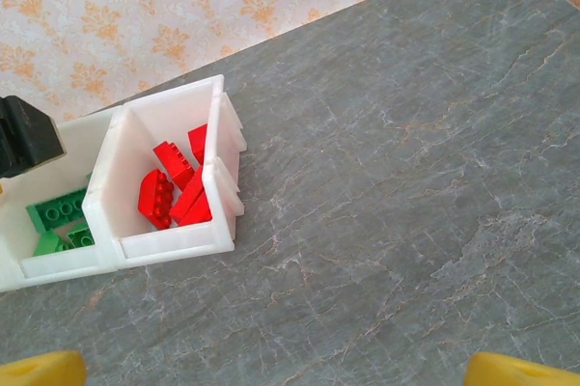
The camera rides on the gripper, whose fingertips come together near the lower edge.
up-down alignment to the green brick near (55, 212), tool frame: Down by 89 mm
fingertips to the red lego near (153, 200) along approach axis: 283 mm
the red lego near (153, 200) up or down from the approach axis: Down
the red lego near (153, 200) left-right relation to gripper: Left
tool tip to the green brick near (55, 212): 395 mm
